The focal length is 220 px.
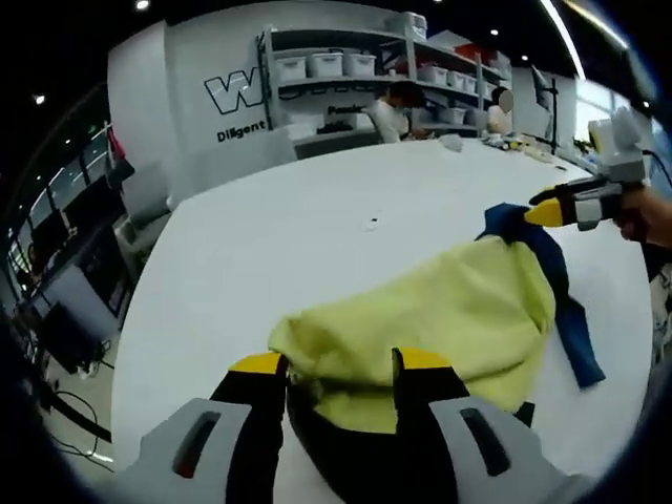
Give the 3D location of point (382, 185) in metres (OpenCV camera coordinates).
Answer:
(0.098, -0.157, 0.507)

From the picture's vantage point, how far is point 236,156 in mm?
797

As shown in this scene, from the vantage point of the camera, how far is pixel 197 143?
1722 mm

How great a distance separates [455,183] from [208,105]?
7.750 ft

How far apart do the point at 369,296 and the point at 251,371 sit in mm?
94

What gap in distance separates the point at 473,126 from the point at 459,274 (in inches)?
144.03

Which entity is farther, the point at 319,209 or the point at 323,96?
the point at 323,96

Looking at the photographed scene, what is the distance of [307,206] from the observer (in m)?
0.46

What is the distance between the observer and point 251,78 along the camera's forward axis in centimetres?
165.5

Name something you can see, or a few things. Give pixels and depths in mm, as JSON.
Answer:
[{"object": "smooth white table", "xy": [284, 242], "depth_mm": 356}]

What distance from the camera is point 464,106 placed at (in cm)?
273.5

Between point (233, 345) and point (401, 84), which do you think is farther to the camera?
point (401, 84)

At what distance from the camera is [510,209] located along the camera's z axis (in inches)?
8.34

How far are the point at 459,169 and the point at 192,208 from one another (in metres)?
0.85

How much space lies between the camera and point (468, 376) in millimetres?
123

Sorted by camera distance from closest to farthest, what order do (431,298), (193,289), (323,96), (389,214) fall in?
1. (431,298)
2. (193,289)
3. (389,214)
4. (323,96)

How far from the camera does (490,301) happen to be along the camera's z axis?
0.529ft

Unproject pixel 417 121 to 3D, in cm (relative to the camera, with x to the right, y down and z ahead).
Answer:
(87.2, -149.6, 214.0)
